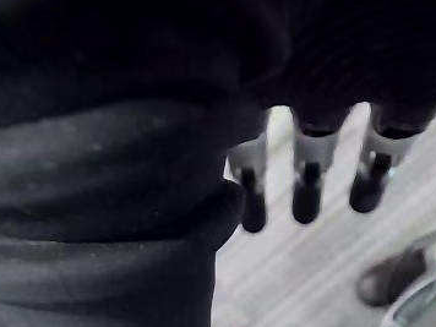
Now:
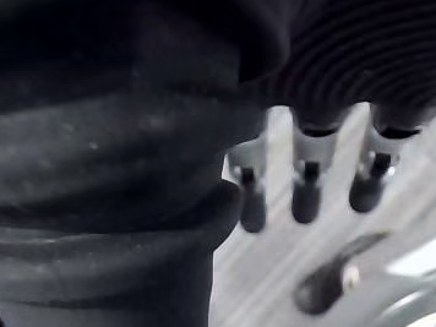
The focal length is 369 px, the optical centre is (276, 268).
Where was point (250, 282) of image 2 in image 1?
[312, 266]
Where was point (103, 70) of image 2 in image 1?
on the gripper
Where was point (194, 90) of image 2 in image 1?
on the gripper
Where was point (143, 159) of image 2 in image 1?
on the gripper
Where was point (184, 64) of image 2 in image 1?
on the gripper
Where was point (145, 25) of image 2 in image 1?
on the gripper
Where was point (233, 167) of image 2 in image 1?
on the gripper
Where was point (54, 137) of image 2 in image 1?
on the gripper
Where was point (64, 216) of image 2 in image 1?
on the gripper
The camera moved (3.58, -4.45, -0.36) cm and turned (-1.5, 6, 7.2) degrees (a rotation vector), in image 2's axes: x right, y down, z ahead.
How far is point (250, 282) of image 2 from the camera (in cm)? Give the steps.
Same point in image 1: (312, 266)
Lens distortion: small
Without the rotation = (312, 266) rotated by (1.5, -6, -7.2) degrees = (272, 254)
Parallax in y = 254 − 282 = -28 px
Pixels from centre = 254 − 268 = -14 px
Depth = (focal length × move down − pixels from centre × move ahead) / parallax = (369 × (-4.45) − (-14) × (-0.36)) / (-28) = (-1642.05 − 5.04) / (-28) = -1647.09 / (-28) = 58.8 cm
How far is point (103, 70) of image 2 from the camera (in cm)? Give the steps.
Same point in image 1: it moves with the camera, so can't triangulate
Depth by eye ≈ 4.1 cm
